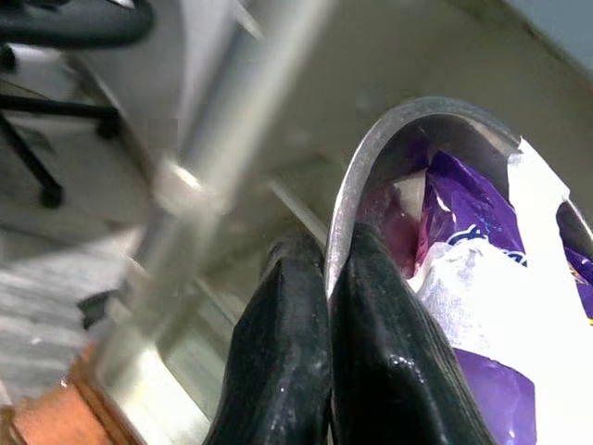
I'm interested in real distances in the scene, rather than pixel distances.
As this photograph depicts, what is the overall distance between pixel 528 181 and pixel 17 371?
2.652 feet

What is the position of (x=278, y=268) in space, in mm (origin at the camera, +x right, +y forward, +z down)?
(-3, 68, 9)

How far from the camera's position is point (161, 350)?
0.509 meters

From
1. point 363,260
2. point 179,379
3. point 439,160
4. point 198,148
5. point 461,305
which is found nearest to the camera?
point 363,260

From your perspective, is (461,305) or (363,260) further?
(461,305)

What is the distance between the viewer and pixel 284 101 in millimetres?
231

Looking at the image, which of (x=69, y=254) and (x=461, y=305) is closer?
(x=461, y=305)

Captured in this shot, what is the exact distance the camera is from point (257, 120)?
228mm

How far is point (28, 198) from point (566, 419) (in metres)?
1.006

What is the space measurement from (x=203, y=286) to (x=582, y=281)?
1.086 ft

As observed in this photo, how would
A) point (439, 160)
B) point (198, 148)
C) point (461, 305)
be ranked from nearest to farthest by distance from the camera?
point (461, 305)
point (439, 160)
point (198, 148)

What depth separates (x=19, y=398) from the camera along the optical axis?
62.5cm

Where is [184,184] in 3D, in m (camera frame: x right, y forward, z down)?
(-0.074, 0.253, -0.023)

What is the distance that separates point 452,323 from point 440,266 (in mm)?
18

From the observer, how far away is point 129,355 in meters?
0.450

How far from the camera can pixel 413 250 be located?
4.98 inches

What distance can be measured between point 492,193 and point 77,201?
95.5 cm

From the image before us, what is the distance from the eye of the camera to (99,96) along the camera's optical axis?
1.018m

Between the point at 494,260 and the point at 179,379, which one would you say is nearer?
the point at 494,260

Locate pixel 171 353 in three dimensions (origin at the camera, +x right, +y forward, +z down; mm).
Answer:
(-165, 504, 183)

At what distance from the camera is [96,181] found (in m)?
0.935

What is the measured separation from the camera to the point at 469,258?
0.108 metres

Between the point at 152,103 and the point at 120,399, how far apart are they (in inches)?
28.41
